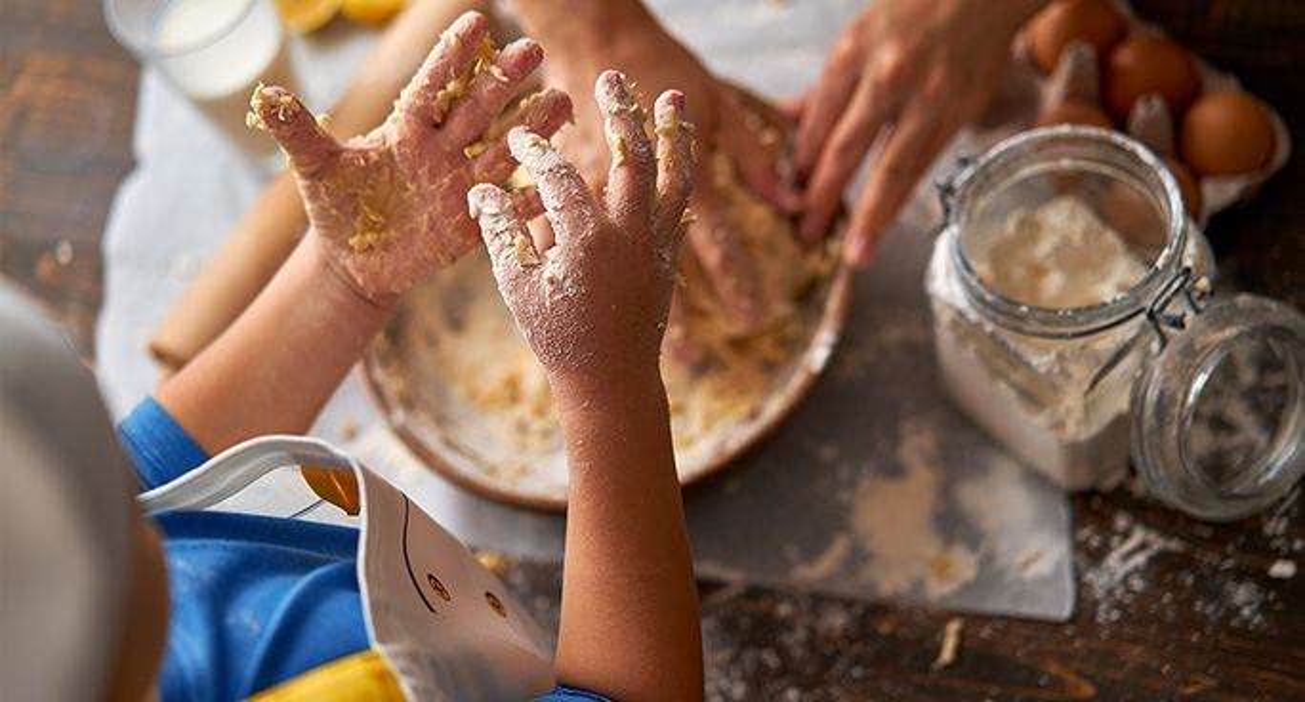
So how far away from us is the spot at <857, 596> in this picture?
Roughly 46.0 inches from the viewpoint.
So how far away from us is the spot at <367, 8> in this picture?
Roughly 55.1 inches from the viewpoint.
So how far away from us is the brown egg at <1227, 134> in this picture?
Roughly 46.3 inches from the viewpoint.
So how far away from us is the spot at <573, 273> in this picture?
Roughly 35.5 inches from the viewpoint.
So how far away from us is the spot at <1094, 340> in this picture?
Roughly 42.4 inches from the viewpoint.
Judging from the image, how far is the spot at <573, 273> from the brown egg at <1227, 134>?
It comes to 17.9 inches.
